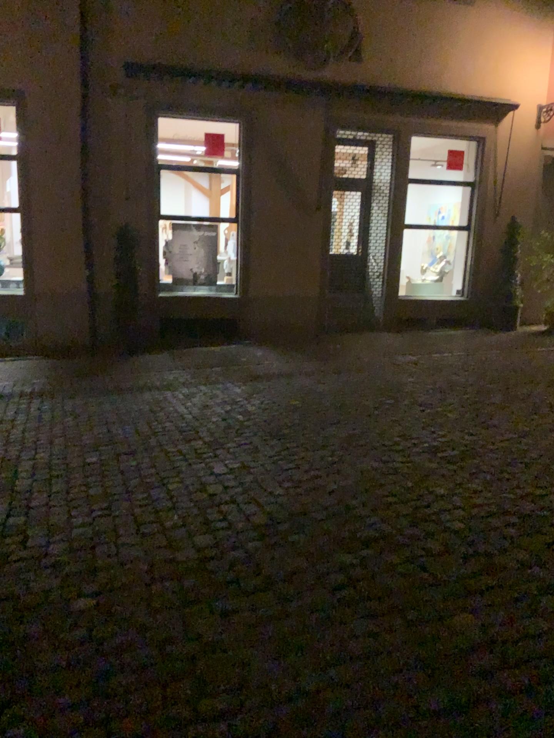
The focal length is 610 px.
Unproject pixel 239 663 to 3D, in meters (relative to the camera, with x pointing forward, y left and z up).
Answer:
(2.35, 0.14, -1.16)

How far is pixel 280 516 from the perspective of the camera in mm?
3727

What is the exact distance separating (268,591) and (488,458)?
2490mm

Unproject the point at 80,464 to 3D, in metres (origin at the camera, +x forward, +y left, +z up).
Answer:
(4.72, 1.50, -0.80)

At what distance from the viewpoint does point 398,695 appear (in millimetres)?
2166

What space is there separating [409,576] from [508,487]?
1.47 m

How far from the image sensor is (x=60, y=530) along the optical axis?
3566 millimetres

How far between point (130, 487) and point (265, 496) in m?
0.96

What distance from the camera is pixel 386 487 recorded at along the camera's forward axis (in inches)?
164

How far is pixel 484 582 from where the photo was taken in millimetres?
2889

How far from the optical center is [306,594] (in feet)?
9.28

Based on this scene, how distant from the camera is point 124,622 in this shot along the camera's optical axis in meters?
2.64

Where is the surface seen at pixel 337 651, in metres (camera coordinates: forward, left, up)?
(2.41, -0.24, -1.14)

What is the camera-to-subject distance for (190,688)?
2221 millimetres

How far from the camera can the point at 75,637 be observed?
255 centimetres
